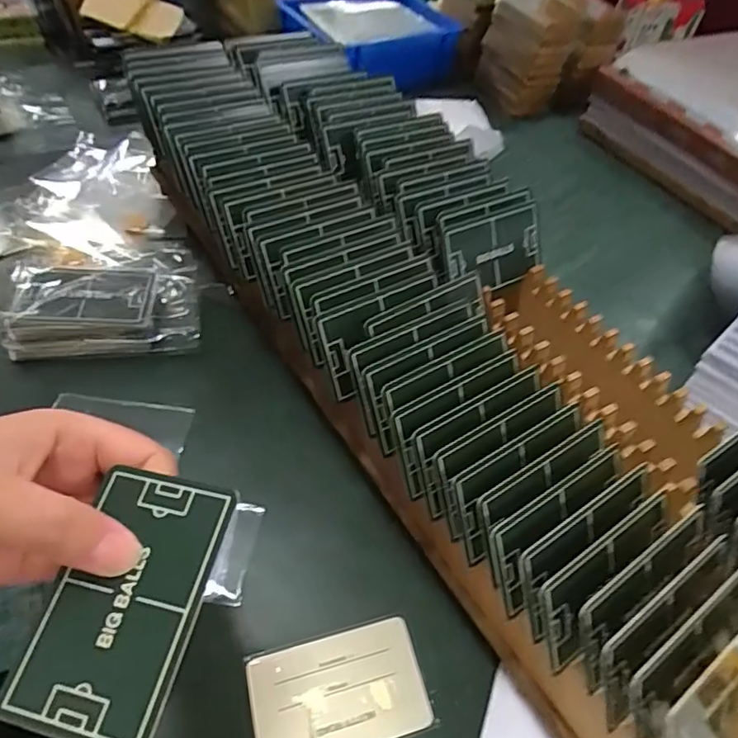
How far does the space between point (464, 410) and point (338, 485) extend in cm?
11.8

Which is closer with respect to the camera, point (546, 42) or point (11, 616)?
point (546, 42)

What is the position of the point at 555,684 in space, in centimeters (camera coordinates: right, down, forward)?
(9.0, 15.1, 26.1)

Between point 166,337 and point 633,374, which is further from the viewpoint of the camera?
point 166,337

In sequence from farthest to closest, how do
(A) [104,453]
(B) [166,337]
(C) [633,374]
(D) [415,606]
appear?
(B) [166,337]
(C) [633,374]
(D) [415,606]
(A) [104,453]

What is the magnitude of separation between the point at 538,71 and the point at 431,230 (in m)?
0.41

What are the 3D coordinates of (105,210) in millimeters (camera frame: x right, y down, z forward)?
(-226, -136, 491)

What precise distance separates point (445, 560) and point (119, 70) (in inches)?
25.76

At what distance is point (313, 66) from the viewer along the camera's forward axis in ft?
1.53

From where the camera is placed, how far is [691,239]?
560mm

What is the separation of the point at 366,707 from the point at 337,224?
0.890 feet

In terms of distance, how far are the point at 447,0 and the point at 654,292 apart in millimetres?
520

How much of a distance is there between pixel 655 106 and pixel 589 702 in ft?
2.01

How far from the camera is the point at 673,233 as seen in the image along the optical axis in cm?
57.0

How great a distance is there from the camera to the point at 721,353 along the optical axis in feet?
1.21

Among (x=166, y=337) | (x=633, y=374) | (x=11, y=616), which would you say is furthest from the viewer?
(x=11, y=616)

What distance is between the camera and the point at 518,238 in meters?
0.38

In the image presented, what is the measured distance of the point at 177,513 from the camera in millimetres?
204

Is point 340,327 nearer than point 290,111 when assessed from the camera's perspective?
Yes

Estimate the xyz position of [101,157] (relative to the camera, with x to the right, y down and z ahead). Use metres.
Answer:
(-0.253, -0.200, 0.543)

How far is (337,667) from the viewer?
28.9cm

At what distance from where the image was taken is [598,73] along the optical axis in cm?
64.4

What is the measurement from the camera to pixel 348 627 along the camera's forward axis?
0.993ft
